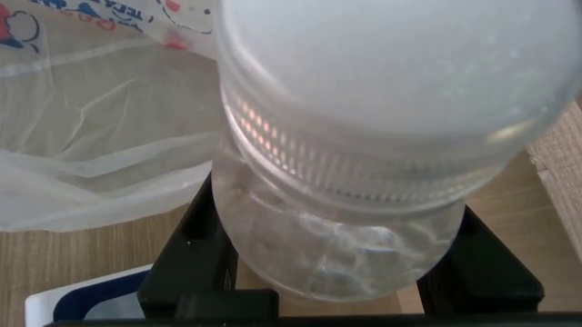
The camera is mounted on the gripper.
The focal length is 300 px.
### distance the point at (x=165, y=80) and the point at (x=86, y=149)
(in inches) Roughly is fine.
4 inches or so.

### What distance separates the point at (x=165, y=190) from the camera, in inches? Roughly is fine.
The camera is 7 inches from the point at (x=165, y=190).

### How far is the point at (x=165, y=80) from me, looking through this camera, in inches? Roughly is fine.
Estimated at 12 inches.

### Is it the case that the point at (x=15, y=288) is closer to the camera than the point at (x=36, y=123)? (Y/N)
Y

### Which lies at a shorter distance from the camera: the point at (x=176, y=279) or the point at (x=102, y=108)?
The closer one is the point at (x=176, y=279).

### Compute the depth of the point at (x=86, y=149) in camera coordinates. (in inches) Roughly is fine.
Around 10 inches.

